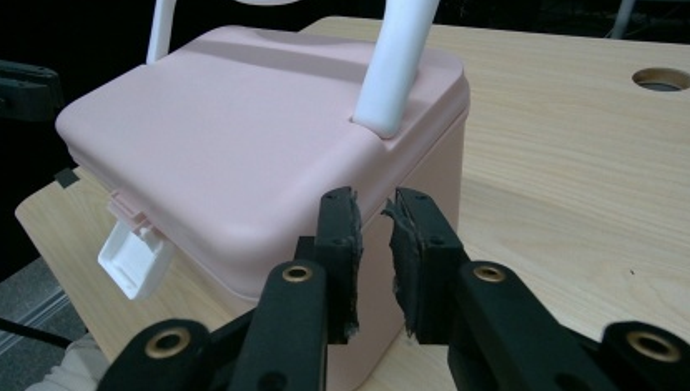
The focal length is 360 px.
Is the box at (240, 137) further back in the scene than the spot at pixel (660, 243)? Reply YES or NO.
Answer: NO
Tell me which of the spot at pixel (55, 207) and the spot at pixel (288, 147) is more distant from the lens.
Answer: The spot at pixel (55, 207)
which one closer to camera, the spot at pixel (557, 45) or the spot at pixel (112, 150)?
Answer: The spot at pixel (112, 150)
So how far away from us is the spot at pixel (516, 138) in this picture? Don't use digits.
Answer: Thirty-five centimetres
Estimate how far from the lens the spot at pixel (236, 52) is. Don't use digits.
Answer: Twenty-three centimetres
